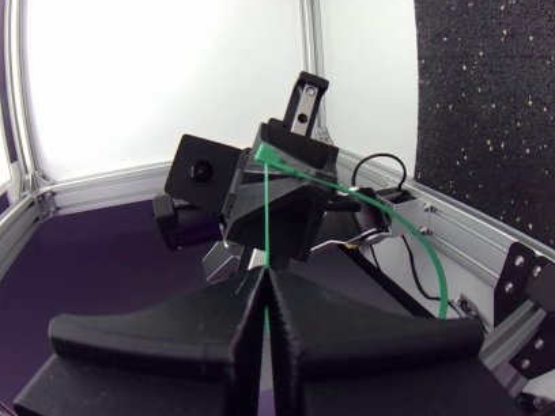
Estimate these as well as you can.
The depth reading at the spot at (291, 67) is 73.2 centimeters.
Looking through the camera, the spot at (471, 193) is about 37.7 centimeters away.
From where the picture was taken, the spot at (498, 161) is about 32.1 centimeters away.
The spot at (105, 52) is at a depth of 57.4 centimeters.
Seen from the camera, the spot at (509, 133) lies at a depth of 29.4 centimeters.
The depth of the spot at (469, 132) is 35.6 centimeters.
